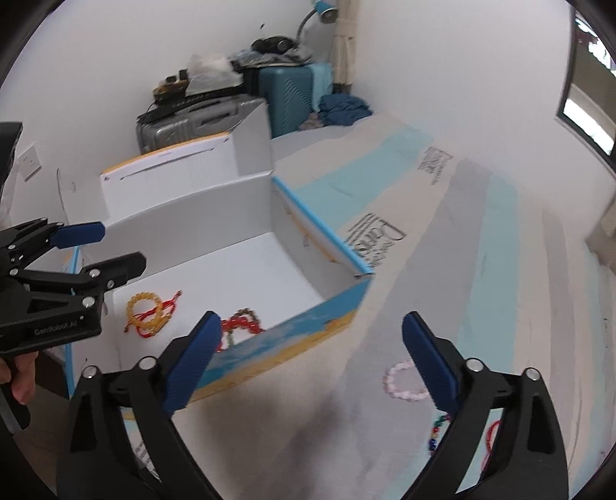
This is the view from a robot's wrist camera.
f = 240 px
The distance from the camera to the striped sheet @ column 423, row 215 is 554 mm.
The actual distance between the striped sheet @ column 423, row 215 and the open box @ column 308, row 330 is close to 459 mm.
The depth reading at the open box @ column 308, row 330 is 237 mm.
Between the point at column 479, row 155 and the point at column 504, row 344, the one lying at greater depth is the point at column 479, row 155.
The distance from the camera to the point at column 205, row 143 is 477 mm.
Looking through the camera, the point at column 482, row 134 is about 738 mm away.
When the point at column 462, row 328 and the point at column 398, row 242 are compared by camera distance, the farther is the point at column 398, row 242.
